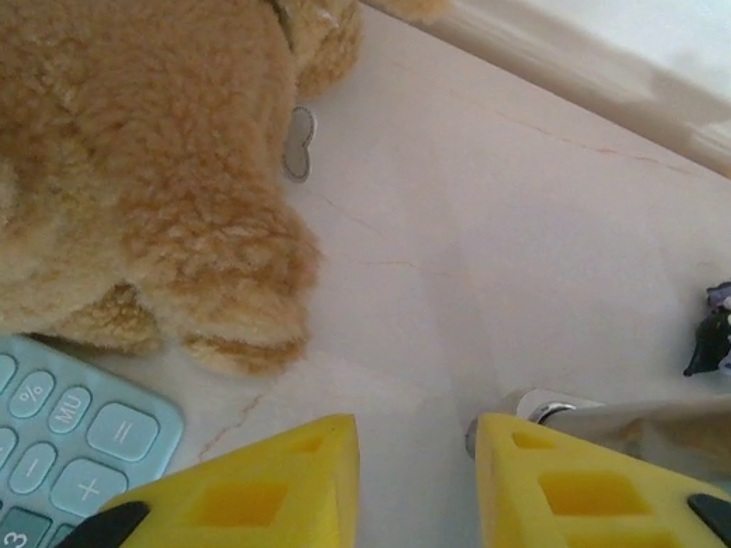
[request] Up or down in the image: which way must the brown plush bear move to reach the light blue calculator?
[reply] down
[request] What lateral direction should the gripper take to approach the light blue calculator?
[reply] left
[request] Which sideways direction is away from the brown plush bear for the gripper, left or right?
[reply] right
